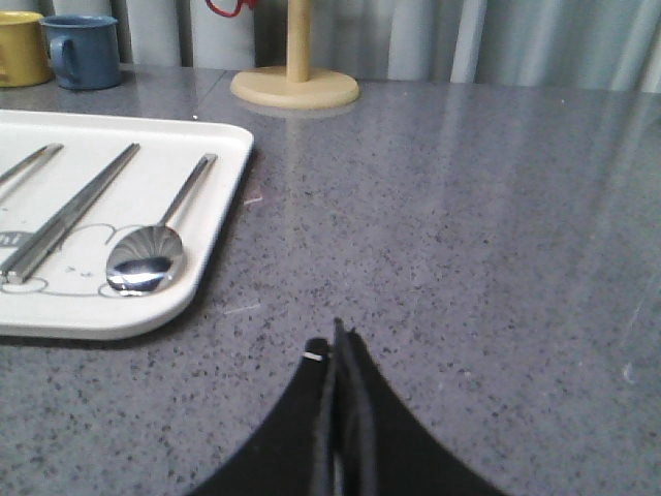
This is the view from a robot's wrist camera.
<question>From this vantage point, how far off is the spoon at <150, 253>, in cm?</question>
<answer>26.6</answer>
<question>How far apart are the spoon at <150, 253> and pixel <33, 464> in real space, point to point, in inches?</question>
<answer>4.6</answer>
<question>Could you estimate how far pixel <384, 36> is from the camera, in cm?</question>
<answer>67.1</answer>
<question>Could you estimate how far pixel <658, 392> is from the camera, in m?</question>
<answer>0.216</answer>
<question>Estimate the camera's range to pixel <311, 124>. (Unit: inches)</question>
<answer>19.5</answer>
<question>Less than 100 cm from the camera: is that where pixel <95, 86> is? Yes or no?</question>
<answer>Yes</answer>
